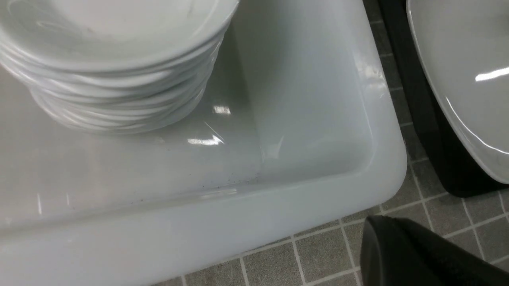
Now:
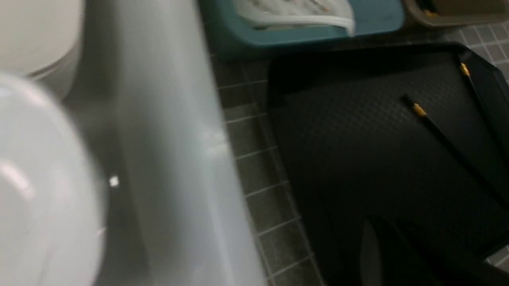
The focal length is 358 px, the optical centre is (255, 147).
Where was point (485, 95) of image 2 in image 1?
out of view
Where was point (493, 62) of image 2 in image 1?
out of view
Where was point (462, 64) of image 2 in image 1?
out of view
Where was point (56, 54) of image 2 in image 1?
out of view
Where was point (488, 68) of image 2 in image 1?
out of view
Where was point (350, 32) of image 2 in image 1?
out of view
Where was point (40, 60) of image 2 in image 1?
out of view
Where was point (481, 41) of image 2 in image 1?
out of view
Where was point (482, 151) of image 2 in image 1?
out of view
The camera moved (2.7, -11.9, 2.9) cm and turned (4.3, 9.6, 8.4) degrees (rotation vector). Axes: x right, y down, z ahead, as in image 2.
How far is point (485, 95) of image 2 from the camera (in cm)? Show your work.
Same point in image 1: out of view, so can't triangulate
Depth by eye ≈ 54.1 cm
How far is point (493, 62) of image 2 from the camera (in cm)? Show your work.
Same point in image 1: out of view, so can't triangulate
Depth by eye ≈ 59.9 cm
